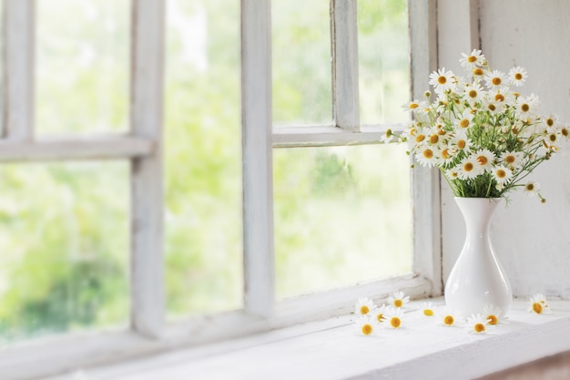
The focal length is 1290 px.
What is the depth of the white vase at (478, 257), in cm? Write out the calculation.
Opposite edges: (478, 197), (478, 315)
Physical span ≈ 18.8 cm
Span in pixels = 315 − 197 = 118 px
Distance from the camera = focal length × physical span ÷ span in pixels = 1290 × 18.8 ÷ 118 = 205.5 cm
